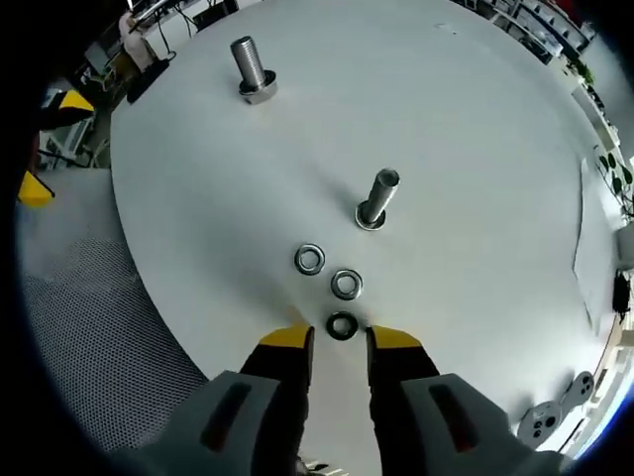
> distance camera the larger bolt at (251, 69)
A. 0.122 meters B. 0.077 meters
A
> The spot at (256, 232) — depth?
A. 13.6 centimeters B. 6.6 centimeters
A
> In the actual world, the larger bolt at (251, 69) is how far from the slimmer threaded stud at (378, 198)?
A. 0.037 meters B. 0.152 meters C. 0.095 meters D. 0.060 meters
B
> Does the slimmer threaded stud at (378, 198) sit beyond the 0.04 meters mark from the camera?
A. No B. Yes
B
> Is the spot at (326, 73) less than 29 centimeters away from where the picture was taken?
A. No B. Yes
B
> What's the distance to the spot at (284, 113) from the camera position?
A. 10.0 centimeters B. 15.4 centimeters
B
